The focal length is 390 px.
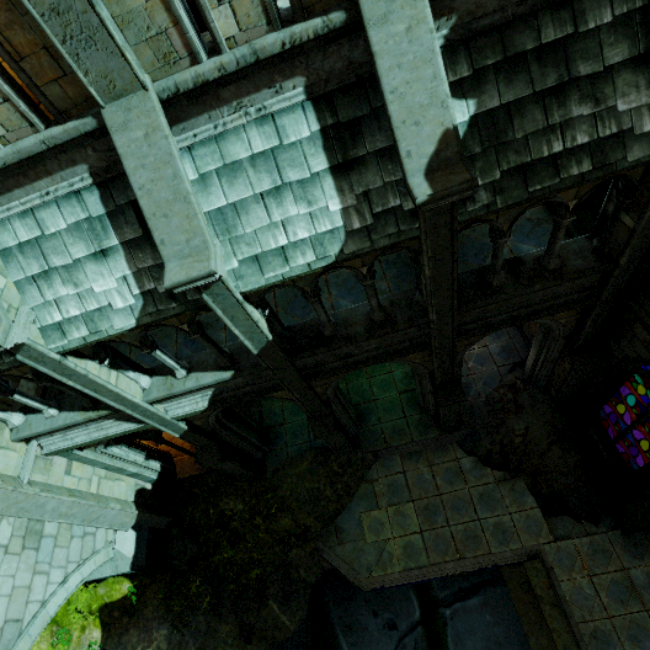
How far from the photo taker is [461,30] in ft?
15.4

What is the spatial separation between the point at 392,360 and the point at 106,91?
6.55 m

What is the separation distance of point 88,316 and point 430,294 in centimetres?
542

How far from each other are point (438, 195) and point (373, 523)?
1018cm

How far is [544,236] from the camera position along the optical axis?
867 cm

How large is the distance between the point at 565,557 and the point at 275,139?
38.5 ft

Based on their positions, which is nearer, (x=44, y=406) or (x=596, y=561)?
(x=44, y=406)

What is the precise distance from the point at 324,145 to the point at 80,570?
449 inches

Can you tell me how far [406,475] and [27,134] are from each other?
1183cm

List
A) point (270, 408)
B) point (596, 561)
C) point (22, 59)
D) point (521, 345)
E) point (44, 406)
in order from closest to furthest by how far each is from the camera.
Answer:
point (22, 59) → point (44, 406) → point (596, 561) → point (521, 345) → point (270, 408)

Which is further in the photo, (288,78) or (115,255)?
(115,255)

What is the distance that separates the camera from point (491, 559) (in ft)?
34.8

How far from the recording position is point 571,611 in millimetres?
9722

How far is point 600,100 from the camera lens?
190 inches

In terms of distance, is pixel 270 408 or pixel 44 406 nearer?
pixel 44 406

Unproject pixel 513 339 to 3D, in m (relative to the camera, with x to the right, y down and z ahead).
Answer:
(6.13, 0.43, 13.12)

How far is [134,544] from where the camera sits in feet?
36.5

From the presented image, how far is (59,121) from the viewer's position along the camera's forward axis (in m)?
4.70

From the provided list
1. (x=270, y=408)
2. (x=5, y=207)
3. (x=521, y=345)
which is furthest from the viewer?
(x=270, y=408)

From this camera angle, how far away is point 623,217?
633 cm

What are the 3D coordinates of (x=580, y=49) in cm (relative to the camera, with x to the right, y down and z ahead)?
(304, -329, 468)

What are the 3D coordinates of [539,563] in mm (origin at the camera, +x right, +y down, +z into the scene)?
(5370, 5953, 10382)

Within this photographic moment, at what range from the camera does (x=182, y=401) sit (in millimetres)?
8681
